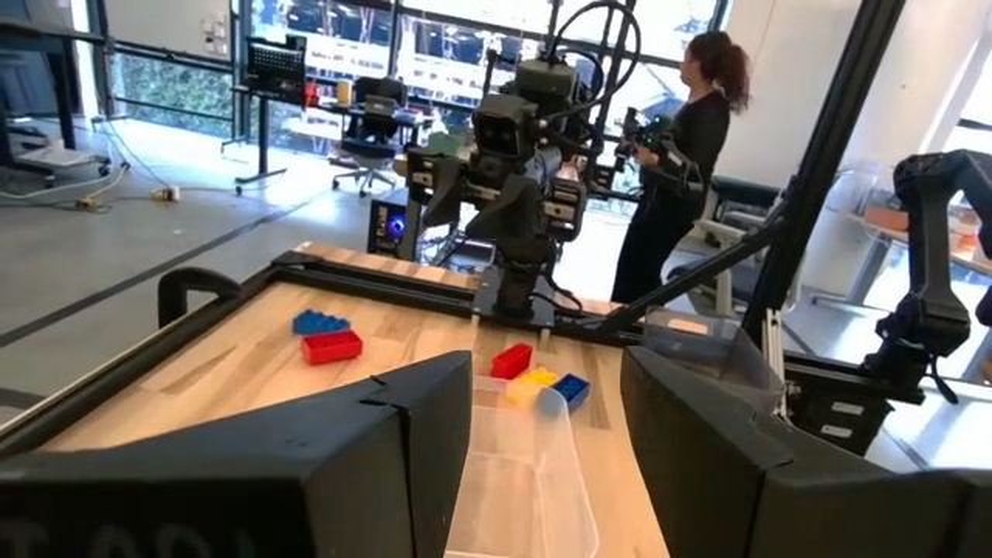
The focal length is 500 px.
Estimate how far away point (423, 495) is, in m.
0.07
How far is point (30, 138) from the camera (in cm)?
358.8
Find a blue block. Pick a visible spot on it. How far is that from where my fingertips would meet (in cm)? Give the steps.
Where the fingertips would meet: at (547, 371), depth ~ 11.0 cm
Blue block: at (315, 323), depth ~ 64.2 cm
Forward = object depth - fingertip depth = 64.2 - 11.0 = 53.2 cm
Right of the fingertips ~ -24.8 cm
Down from the fingertips ~ 3.1 cm
Straight-line distance = sqrt(forward**2 + right**2 + down**2) = sqrt(53.2**2 + (-24.8)**2 + 3.1**2) = 58.8 cm
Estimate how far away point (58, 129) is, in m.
3.85
